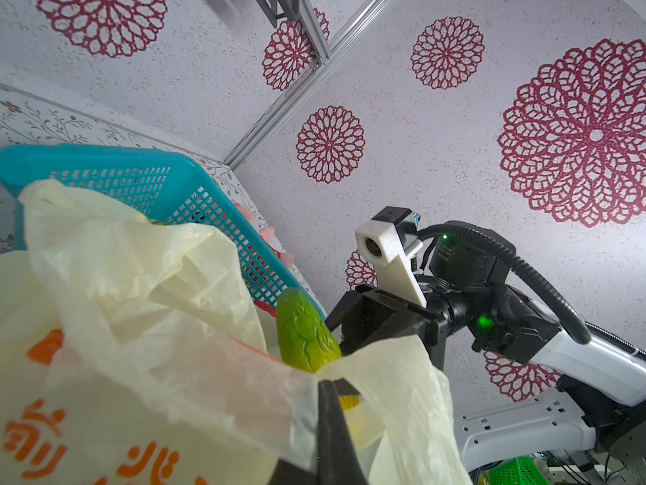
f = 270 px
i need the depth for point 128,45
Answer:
Close to 45.3 cm.
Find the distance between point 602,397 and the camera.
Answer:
Depth: 37.6 cm.
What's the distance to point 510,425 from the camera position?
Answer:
That's 39.5 cm.
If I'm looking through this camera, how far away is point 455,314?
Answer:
Roughly 28.8 cm.
